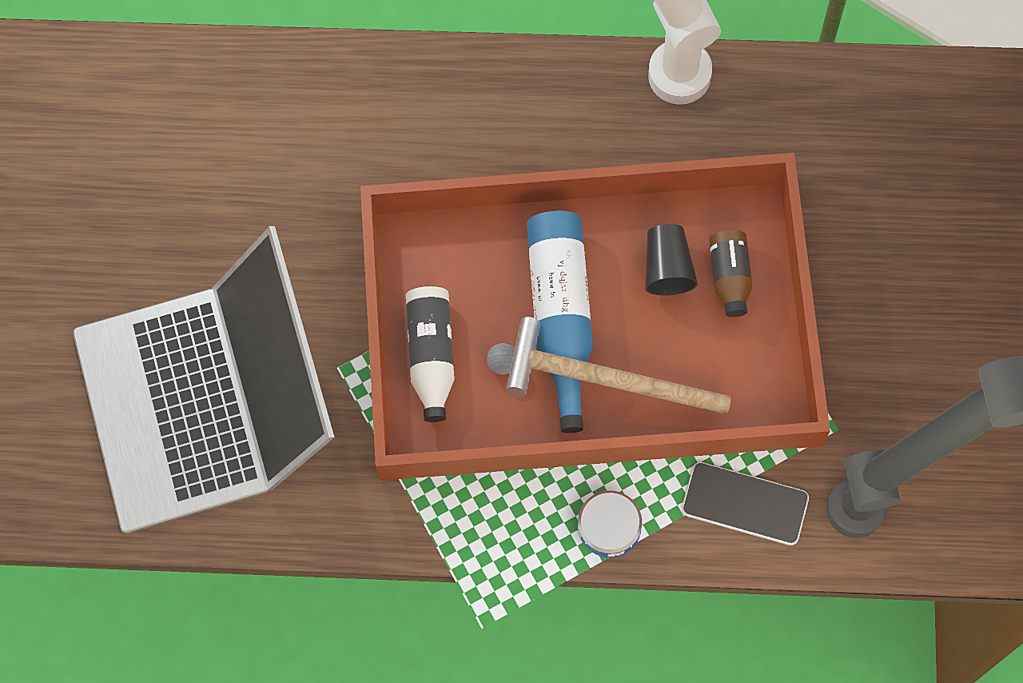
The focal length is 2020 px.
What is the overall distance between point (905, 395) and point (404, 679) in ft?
3.76

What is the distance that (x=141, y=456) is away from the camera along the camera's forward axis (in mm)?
2732

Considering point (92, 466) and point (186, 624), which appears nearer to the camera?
point (92, 466)

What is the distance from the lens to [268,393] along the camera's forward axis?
2.69 meters

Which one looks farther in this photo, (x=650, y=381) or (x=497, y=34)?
(x=497, y=34)

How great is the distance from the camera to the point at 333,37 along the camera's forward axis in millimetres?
2939

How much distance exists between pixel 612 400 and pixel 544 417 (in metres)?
0.10

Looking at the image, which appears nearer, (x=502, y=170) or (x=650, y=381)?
(x=650, y=381)

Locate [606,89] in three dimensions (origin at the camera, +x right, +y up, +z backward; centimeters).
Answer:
(13.6, 36.3, -290.3)

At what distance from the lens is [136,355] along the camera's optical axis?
2778mm

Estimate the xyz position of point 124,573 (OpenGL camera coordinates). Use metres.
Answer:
(-0.681, -0.408, -3.549)

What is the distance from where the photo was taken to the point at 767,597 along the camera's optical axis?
350.9 centimetres

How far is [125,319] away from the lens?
9.171 feet

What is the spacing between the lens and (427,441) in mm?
2739

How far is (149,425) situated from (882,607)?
4.613 ft

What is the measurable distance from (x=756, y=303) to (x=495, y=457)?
1.427 feet

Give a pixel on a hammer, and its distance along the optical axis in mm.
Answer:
[599,374], 2686 mm

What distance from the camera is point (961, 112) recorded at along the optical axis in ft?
9.44
